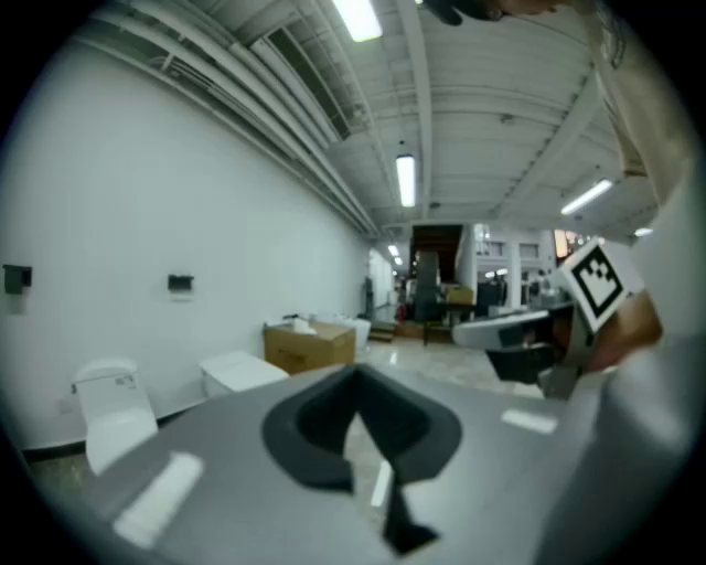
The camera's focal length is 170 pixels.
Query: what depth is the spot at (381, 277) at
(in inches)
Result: Roughly 227.6in
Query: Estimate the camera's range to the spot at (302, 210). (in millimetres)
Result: Roughly 2124mm
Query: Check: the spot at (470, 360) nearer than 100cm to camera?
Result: No
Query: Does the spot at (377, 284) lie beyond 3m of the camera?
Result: Yes
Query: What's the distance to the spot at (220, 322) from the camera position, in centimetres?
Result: Roughly 114.6cm
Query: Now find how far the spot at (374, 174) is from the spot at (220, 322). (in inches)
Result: Roughly 112.1in
